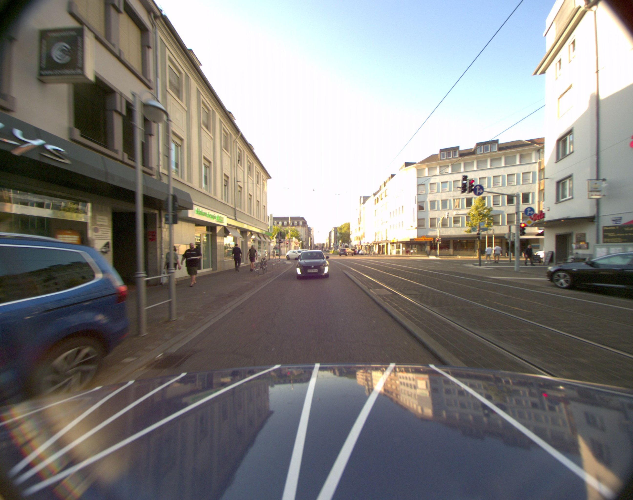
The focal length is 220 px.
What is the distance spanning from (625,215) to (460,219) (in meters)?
27.0

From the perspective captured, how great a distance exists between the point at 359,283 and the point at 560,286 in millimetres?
7244

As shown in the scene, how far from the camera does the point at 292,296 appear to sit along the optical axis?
785 centimetres

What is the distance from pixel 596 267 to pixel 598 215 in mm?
9678

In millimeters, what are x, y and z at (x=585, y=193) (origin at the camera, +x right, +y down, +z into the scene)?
(16605, -3637, 13817)

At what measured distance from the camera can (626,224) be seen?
10752 mm

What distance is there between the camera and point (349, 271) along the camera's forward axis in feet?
48.8

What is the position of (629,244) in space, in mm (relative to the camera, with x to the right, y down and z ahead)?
(16368, -438, 11670)

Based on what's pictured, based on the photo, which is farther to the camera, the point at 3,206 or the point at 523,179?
the point at 523,179

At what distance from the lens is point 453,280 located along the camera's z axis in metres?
10.6

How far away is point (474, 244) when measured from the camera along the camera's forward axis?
40.6m

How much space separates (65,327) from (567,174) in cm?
2458

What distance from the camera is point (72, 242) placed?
6024mm

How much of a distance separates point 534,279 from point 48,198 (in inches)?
785

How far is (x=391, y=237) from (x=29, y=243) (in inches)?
1978

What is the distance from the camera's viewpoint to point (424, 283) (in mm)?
9874

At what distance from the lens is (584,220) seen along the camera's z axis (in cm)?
1375

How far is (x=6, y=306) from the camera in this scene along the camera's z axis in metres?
1.88

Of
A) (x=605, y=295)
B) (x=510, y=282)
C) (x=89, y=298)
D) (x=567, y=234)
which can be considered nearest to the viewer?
(x=89, y=298)

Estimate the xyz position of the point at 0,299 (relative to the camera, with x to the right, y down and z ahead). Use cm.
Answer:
(-263, 39, 184)

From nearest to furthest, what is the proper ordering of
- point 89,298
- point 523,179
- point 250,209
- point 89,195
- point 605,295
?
point 89,298 → point 89,195 → point 605,295 → point 250,209 → point 523,179

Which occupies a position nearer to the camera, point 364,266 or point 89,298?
point 89,298

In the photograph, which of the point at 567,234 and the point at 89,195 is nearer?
the point at 89,195
